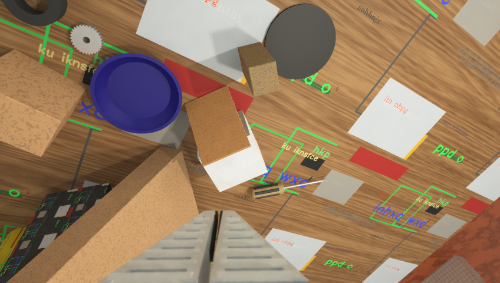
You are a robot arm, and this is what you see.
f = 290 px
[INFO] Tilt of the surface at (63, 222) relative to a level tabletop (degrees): 90°
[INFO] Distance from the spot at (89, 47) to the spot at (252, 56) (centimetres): 19 centimetres
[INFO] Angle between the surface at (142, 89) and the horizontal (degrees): 0°
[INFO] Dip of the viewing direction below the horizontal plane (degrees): 56°
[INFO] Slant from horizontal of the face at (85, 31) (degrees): 0°
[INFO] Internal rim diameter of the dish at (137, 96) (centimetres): 10 centimetres
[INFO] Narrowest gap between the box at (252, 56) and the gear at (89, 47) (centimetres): 16 centimetres
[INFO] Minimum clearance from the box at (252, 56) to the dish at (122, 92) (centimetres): 8 centimetres
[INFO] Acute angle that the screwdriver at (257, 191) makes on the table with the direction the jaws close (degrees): 5°
